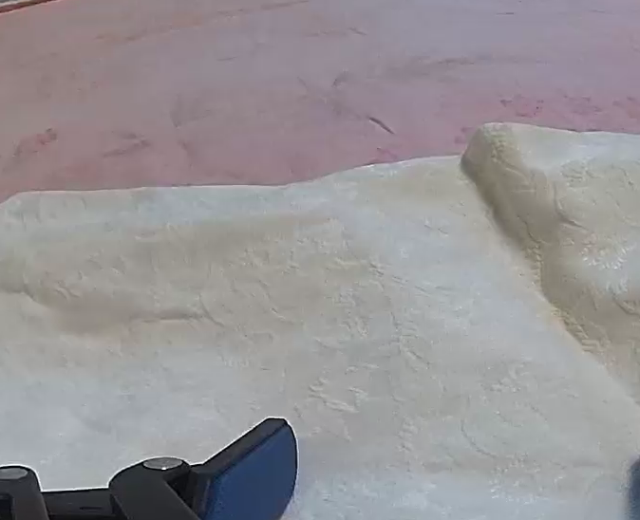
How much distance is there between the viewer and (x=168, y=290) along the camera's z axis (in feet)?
0.639

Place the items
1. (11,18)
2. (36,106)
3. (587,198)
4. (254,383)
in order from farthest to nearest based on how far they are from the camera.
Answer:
(11,18)
(36,106)
(587,198)
(254,383)

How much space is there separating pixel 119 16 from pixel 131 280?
0.395m

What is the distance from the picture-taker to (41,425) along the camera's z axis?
0.162m

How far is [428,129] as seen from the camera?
293mm

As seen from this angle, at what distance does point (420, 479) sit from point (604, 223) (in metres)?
0.093

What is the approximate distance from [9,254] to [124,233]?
4.2 centimetres

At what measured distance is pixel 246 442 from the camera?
135 mm

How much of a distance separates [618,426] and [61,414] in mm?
134

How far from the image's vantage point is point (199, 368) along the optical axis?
17.6cm

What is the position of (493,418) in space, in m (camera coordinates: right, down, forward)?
(0.038, 0.036, 0.153)

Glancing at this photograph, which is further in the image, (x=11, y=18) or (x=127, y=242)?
(x=11, y=18)

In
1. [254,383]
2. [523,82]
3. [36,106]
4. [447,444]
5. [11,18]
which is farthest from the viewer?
[11,18]

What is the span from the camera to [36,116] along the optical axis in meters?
0.368

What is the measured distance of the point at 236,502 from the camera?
4.86 inches

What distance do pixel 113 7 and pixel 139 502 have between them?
0.544 metres

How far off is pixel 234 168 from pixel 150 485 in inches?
7.81

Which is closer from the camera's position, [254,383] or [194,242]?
[254,383]

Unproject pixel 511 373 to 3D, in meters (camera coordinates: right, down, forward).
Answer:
(0.045, 0.027, 0.162)

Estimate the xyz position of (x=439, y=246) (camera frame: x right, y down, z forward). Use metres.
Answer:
(0.034, -0.004, 0.199)

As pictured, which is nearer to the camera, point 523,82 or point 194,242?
point 194,242

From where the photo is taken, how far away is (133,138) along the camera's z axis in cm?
32.4

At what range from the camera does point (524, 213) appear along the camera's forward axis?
0.653 feet
